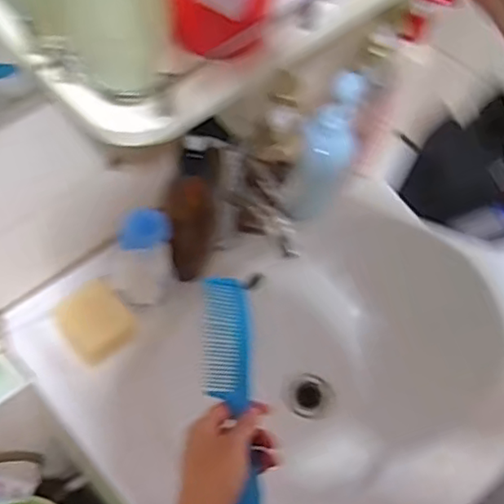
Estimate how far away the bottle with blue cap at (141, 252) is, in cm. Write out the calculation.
Edge pixels: (141, 207), (141, 309)
Real size ≈ 11.2 cm
Size in the image = 309 - 207 = 102 px
Focal length ≈ 610 px
Depth = focal length × real size / size in the image = 610 × 11.2 / 102 = 67.0 cm
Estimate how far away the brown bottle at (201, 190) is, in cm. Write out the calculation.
Edge pixels: (207, 119), (185, 282)
Real size ≈ 18.3 cm
Size in the image = √((207 - 185)² + (282 - 119)²) = 164 px
Depth = focal length × real size / size in the image = 610 × 18.3 / 164 = 68.1 cm
